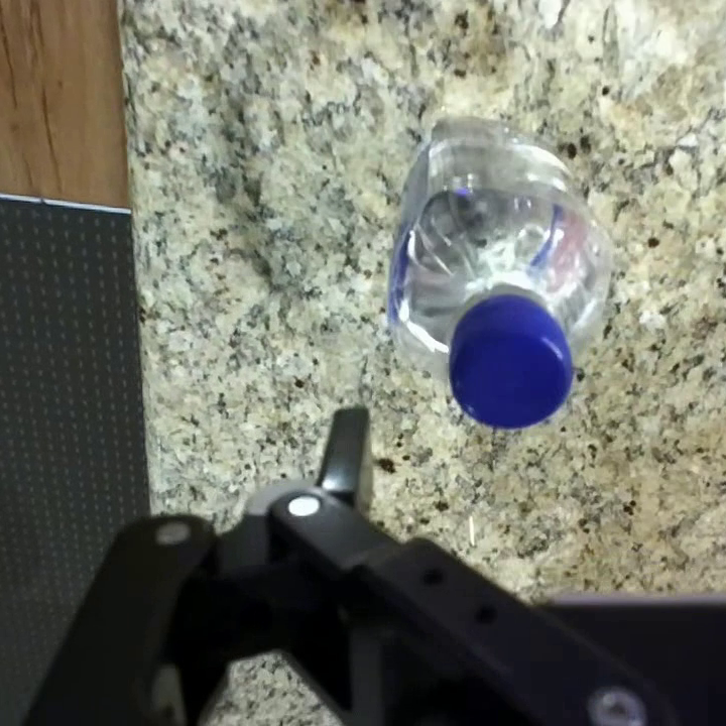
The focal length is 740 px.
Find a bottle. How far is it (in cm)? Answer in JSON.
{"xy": [502, 265], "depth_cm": 20.0}
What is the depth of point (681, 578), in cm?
44.7
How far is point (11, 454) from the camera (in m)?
1.45
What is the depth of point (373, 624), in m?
0.09
